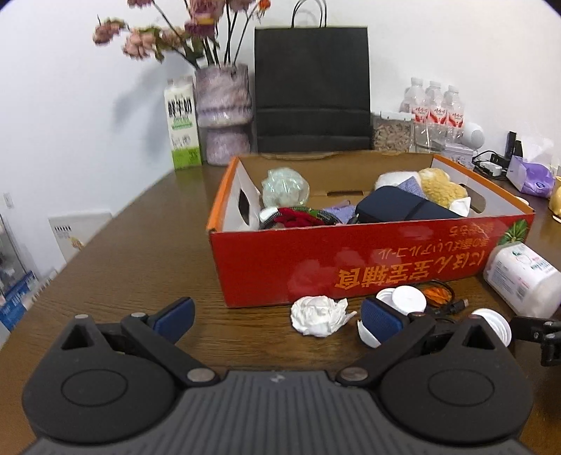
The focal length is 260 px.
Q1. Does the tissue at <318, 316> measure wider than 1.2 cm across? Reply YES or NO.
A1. YES.

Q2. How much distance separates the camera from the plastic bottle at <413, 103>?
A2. 55.7 cm.

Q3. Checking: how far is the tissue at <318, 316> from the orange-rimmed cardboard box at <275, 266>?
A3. 4.7 cm.

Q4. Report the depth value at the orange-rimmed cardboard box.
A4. 18.2 cm.

